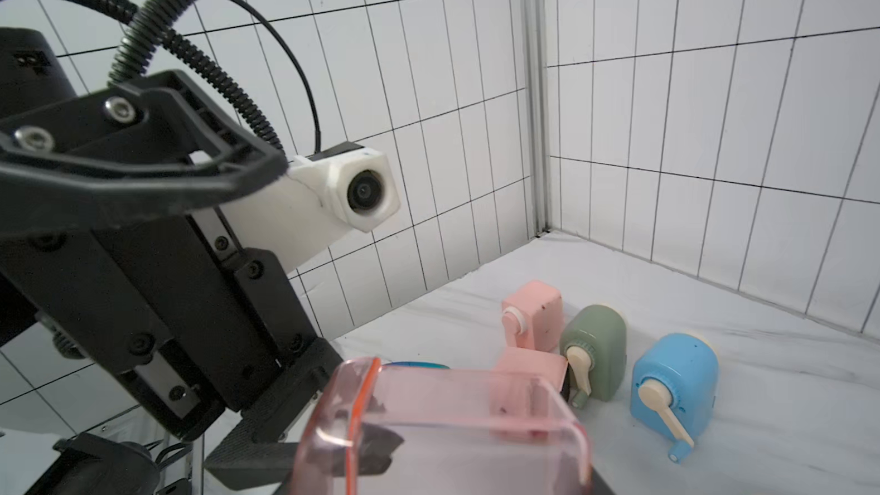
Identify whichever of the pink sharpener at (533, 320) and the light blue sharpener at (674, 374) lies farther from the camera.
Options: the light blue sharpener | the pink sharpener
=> the pink sharpener
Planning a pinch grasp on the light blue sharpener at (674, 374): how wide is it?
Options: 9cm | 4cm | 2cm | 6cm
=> 9cm
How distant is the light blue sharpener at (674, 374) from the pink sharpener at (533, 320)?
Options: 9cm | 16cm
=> 16cm
